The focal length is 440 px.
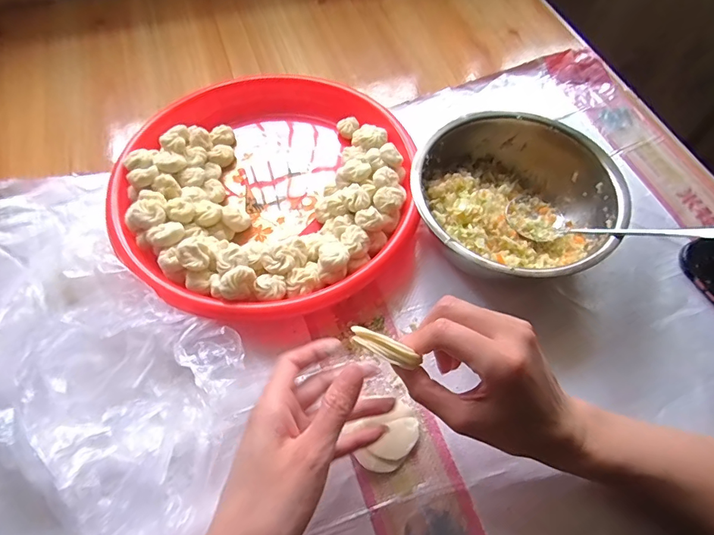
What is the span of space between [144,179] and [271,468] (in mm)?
311

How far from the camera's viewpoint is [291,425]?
10.42 inches

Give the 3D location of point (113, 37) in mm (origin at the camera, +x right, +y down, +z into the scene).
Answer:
(-327, -311, 619)

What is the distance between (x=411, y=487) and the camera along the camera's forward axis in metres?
0.33

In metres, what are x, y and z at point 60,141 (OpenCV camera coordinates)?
(-0.337, -0.145, 0.527)

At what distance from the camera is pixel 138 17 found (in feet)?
2.11

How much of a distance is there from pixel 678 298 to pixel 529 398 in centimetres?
25.7

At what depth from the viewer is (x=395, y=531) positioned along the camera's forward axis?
31.6cm

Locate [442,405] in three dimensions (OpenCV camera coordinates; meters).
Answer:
(0.055, 0.088, 0.278)

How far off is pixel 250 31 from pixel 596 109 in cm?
47.8

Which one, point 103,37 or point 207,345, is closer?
point 207,345

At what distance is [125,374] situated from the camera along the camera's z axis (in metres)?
0.37

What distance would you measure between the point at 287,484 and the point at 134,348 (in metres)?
0.21

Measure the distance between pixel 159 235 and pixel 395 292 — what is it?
21.6 centimetres

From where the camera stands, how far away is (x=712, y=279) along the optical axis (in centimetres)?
39.9

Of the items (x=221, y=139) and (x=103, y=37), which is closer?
(x=221, y=139)

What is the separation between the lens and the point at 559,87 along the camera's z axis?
561 millimetres

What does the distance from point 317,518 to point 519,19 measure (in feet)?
2.25

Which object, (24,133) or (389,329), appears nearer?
(389,329)

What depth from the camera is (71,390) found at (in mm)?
371

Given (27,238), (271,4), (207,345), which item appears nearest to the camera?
(207,345)

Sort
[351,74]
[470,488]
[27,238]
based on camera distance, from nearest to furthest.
[470,488] → [27,238] → [351,74]

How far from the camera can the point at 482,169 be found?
0.46 metres
